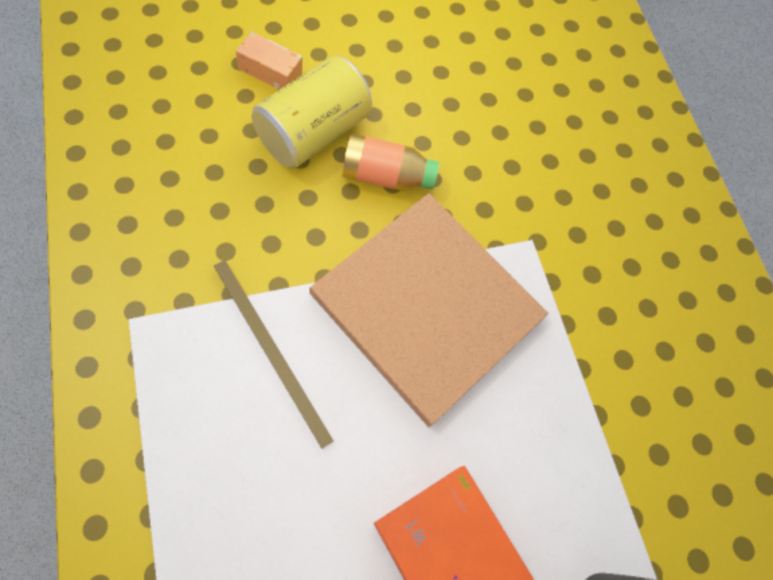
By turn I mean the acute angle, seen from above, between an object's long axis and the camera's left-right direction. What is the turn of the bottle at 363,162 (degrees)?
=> 11
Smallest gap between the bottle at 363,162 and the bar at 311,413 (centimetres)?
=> 14.8
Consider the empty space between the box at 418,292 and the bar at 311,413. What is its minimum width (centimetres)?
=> 5.3
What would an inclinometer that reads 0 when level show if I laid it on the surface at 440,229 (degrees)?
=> 0
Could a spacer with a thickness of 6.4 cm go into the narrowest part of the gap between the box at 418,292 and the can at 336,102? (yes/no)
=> Yes
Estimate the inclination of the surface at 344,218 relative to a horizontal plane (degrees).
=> 0
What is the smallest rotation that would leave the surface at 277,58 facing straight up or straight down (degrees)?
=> 0
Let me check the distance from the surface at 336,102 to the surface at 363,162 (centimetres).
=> 6.5
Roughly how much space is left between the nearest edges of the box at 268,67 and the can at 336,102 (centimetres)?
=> 1.9
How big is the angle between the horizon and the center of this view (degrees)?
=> 69
